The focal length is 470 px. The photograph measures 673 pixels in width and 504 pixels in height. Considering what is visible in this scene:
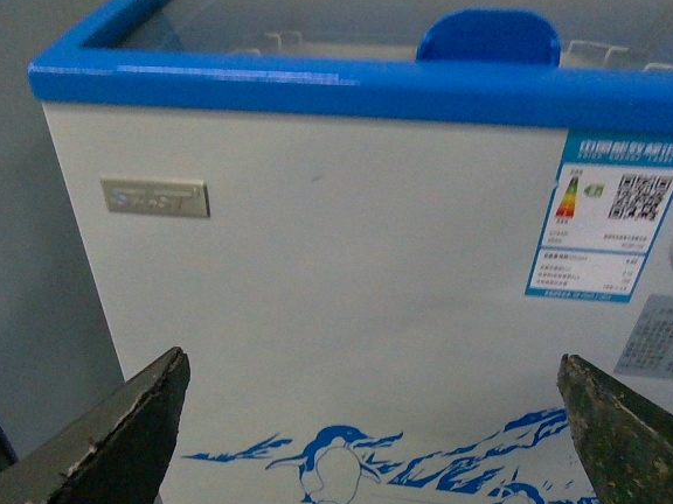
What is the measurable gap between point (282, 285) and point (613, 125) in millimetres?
212

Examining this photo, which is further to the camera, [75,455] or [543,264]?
[543,264]

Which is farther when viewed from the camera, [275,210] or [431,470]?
[431,470]

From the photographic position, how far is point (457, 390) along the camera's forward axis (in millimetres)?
340

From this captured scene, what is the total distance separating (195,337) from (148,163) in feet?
0.447

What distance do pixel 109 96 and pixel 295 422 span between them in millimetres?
273

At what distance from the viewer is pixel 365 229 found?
0.286 m

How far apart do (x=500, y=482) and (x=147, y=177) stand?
0.363m

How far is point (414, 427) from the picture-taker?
36.4 centimetres

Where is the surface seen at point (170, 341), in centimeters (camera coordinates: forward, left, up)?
(35.5, 12.8, -6.9)

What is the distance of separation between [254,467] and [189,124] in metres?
0.308

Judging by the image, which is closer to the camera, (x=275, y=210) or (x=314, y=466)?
(x=275, y=210)

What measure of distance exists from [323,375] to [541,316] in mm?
159

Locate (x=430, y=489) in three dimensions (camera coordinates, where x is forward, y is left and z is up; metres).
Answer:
(0.400, -0.083, -0.208)

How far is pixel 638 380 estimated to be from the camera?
319 mm

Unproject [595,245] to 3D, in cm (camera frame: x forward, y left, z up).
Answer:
(27.4, -15.2, 0.4)

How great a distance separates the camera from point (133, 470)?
0.077m

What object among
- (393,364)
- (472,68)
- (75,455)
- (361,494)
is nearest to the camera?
(75,455)

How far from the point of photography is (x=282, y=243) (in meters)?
0.298

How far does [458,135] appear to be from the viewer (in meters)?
0.252

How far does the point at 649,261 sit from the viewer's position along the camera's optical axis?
274 millimetres

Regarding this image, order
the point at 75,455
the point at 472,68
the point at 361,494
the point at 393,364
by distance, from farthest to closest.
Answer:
1. the point at 361,494
2. the point at 393,364
3. the point at 472,68
4. the point at 75,455

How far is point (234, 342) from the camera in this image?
346mm
